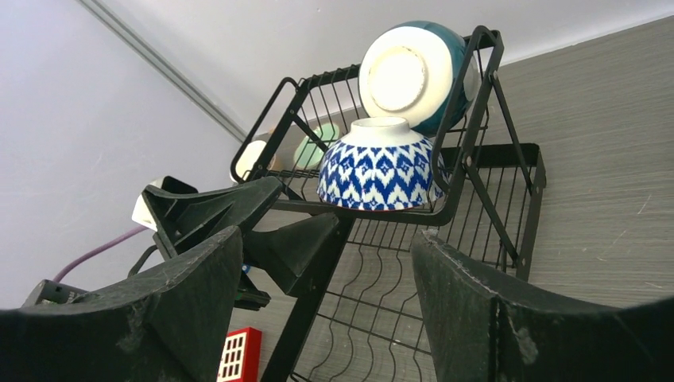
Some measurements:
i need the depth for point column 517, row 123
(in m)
approx. 0.542 m
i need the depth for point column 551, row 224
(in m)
approx. 0.431 m
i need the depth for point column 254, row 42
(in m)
approx. 0.779 m
